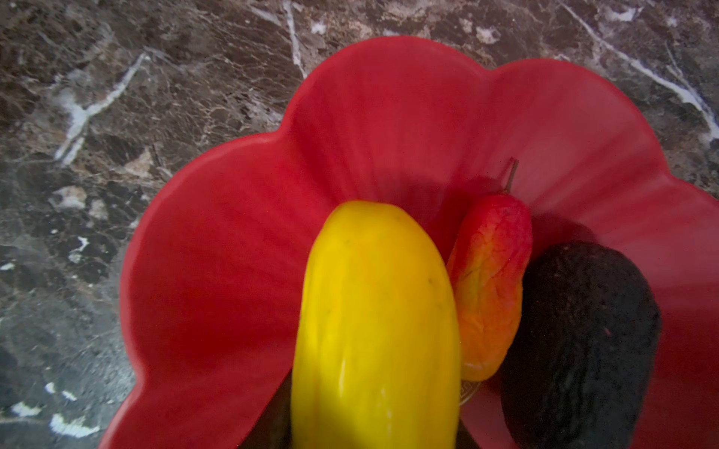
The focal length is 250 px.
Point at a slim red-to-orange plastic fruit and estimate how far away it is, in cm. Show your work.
Pixel: (493, 245)
Endpoints: (469, 380), (499, 193)
Apparent size = √((499 − 469)² + (380 − 193)²) = 189 px
Real size ≈ 7.6 cm
Depth = focal length × real size ÷ apparent size = 250 × 7.6 ÷ 189 = 10.1 cm
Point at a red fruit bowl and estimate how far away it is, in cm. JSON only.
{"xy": [405, 128], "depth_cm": 11.8}
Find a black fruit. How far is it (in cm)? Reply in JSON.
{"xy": [578, 365], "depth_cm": 9.7}
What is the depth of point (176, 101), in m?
0.141
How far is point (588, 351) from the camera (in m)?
0.098
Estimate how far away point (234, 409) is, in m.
0.080
